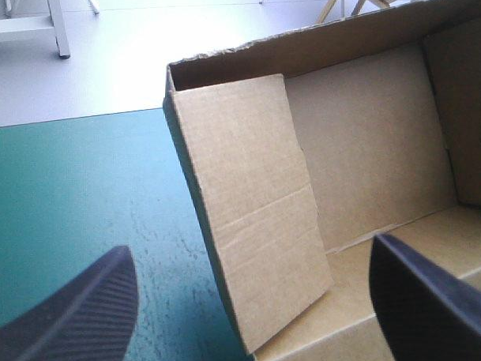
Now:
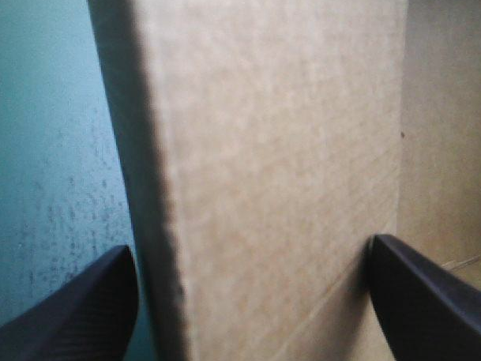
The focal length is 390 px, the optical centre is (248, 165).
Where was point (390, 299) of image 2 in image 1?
on the gripper
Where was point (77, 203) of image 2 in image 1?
hidden
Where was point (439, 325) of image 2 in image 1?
on the gripper
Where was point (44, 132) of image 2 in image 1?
[101, 223]
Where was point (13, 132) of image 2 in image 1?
[81, 227]
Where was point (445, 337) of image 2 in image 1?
on the gripper
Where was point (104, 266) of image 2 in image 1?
on the gripper
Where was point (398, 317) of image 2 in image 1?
on the gripper
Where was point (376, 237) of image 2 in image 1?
on the gripper
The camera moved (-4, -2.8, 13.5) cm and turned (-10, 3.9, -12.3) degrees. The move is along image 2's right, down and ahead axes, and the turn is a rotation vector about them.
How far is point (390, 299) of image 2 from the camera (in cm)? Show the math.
Same point in image 1: it moves with the camera, so can't triangulate
Depth by eye ≈ 10.5 cm
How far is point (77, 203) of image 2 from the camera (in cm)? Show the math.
Same point in image 1: hidden, so can't triangulate
Depth by eye ≈ 34.6 cm
